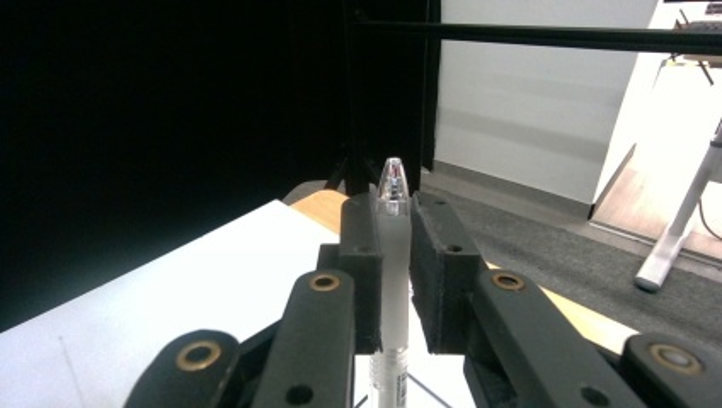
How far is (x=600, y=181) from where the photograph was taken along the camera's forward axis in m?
1.483

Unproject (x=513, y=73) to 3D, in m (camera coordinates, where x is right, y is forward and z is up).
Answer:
(0.630, 1.517, 0.534)

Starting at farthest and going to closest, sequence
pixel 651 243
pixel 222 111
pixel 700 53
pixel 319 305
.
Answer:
pixel 651 243, pixel 222 111, pixel 700 53, pixel 319 305

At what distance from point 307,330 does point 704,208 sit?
2.102 meters

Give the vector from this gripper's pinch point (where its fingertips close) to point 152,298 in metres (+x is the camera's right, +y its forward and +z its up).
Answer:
(-0.240, 0.297, -0.099)

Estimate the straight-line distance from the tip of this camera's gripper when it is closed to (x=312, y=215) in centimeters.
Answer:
46.3

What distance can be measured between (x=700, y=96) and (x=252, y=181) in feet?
11.112

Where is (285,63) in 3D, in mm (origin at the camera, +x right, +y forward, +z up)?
(-225, 1109, 420)

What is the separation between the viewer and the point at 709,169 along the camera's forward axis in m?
1.210

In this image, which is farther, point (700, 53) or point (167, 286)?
point (700, 53)

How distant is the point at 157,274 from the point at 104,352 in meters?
0.107

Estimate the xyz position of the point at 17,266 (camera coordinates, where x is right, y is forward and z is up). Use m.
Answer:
(-0.701, 0.752, -0.129)

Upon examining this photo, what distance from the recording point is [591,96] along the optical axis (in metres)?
1.360

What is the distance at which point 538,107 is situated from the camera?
1504 millimetres

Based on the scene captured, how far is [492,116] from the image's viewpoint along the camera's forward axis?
5.443 ft

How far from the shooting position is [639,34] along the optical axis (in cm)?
75.5

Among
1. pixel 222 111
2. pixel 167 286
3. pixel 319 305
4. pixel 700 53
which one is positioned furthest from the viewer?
pixel 222 111

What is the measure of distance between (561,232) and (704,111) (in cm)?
196.5

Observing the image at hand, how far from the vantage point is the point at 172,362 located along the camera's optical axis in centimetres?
5.2

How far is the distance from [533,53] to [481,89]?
0.864ft

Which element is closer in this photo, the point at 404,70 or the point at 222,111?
the point at 222,111

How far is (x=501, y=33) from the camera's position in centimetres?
91.1

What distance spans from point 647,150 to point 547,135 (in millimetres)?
1001

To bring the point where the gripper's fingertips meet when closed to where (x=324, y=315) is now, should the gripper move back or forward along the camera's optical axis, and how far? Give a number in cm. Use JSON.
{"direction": "back", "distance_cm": 5.3}

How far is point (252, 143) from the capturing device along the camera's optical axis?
1116mm

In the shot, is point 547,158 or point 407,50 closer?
point 407,50

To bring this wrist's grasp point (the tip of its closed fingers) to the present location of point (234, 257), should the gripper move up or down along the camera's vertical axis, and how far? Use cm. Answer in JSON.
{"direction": "down", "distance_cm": 6.1}
